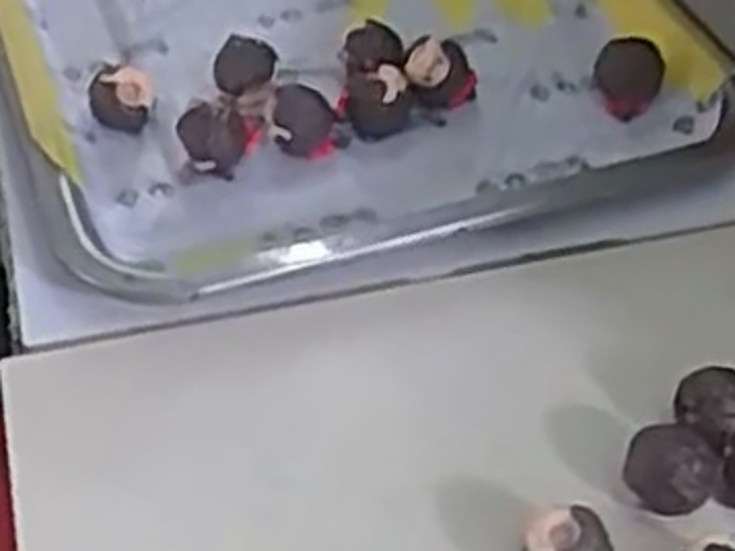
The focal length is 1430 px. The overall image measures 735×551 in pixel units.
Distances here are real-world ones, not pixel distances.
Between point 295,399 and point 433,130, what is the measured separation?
13.7cm

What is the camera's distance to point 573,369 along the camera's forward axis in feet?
1.509

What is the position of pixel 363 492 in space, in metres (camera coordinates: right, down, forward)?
(-0.001, 0.064, 0.427)

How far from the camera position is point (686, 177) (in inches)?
20.23

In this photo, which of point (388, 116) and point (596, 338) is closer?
point (596, 338)

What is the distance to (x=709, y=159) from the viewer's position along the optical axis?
519 millimetres

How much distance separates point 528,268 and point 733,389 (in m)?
0.097

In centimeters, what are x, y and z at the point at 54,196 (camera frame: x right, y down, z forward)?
(-10.8, -2.7, 49.0)

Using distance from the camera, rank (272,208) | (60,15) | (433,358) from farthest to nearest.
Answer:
(60,15), (272,208), (433,358)

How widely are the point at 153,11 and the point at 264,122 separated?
11.5cm

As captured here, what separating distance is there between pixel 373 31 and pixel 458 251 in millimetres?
108

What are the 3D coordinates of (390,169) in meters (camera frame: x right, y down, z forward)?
(0.008, -0.039, 0.524)

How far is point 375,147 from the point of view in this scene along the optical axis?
532 millimetres

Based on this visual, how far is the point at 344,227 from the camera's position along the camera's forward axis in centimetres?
50.4

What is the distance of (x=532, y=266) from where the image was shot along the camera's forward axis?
49.9cm

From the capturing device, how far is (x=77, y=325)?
46.3 centimetres

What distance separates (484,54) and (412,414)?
0.194 meters

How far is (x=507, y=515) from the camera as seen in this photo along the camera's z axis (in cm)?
41.5

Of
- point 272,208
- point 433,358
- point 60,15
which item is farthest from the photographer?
point 60,15

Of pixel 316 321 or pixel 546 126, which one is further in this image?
pixel 546 126

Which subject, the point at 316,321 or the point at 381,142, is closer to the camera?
the point at 316,321

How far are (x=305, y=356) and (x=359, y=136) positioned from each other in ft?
0.342

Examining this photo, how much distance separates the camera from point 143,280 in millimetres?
455
